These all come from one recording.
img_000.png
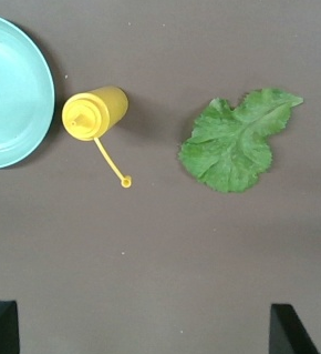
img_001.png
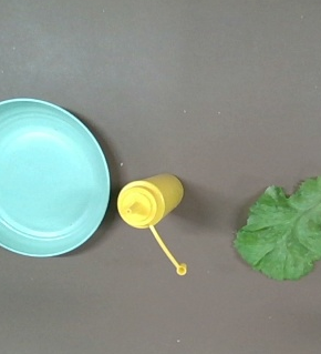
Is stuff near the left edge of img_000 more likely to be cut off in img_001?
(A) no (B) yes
(A)
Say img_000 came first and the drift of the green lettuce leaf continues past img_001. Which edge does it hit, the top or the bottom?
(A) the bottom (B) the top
(A)
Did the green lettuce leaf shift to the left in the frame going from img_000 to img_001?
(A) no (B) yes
(A)
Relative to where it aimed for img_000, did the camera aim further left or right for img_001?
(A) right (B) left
(B)
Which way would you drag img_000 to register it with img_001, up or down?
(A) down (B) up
(A)
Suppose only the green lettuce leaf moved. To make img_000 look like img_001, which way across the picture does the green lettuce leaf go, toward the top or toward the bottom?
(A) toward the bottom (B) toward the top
(A)
